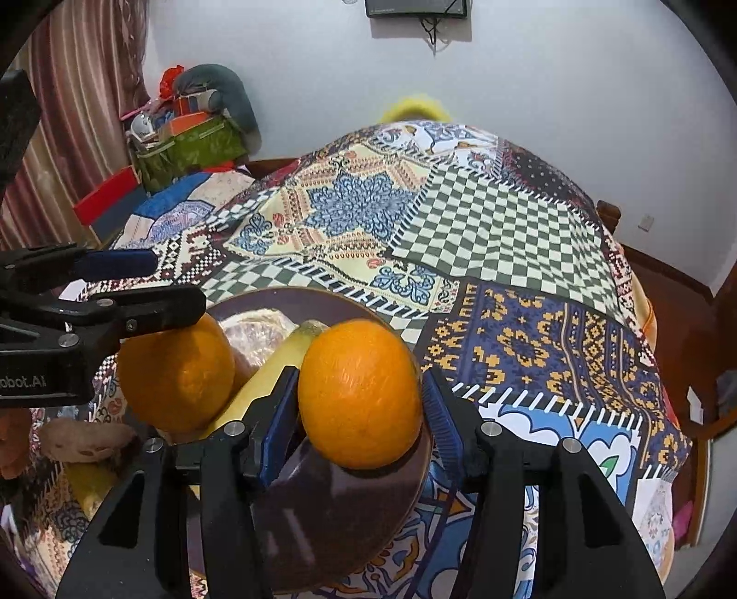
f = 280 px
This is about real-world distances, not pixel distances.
Measure how far the spot at pixel (425, 80) and the spot at pixel (264, 98) are from each other.
about 0.823 m

Please tell me the depth of the spot at pixel (264, 98) as seen from the camera.
about 1.139 m

What's the camera's distance to the spot at pixel (425, 80)?
about 0.883 m

Depth to the spot at pixel (346, 551), please.
about 0.089 m

Is distance camera to the spot at pixel (406, 378) smaller than 0.2 m?
yes

What's the spatial distance between the spot at pixel (406, 378) and the spot at pixel (346, 551)?
about 0.084 m

Which one is more in the foreground, the spot at pixel (164, 111) or the spot at pixel (185, 182)?
the spot at pixel (185, 182)

Distance, the spot at pixel (164, 111) to the spot at pixel (562, 301)?
about 1.903 m

